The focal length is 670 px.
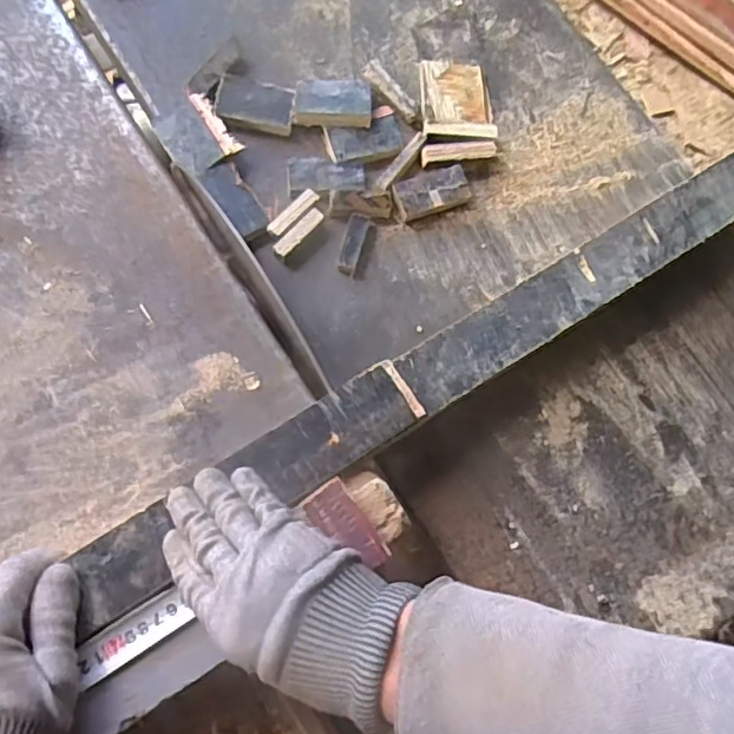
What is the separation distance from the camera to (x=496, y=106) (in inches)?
23.48

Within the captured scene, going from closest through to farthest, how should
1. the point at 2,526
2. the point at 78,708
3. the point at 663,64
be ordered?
the point at 78,708 → the point at 2,526 → the point at 663,64

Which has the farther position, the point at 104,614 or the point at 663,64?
the point at 663,64

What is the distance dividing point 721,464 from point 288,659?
1.271ft

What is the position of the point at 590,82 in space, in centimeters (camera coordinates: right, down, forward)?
(20.6, -26.2, 61.7)

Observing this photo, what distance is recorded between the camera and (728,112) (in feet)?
4.878

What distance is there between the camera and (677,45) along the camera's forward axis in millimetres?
1508

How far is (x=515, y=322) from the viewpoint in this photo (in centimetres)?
50.6

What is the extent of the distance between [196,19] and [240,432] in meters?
0.361

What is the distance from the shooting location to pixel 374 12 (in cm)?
60.5

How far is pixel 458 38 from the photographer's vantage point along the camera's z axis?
610 millimetres

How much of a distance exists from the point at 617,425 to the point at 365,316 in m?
0.222

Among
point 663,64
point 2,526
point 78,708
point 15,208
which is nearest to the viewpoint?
point 78,708

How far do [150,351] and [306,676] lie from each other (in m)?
0.274

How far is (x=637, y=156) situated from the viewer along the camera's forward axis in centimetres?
60.3

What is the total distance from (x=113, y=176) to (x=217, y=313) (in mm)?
141

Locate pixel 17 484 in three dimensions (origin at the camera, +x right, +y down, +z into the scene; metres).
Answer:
(-0.253, 0.085, 0.484)

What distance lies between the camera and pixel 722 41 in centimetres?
150.3

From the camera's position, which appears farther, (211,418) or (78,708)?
(211,418)

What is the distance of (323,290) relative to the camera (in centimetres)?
53.8

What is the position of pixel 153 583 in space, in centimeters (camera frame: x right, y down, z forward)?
(-13.6, 13.9, 42.9)

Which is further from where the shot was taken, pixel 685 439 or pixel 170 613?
pixel 685 439

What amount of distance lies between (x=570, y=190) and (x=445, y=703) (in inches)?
17.38
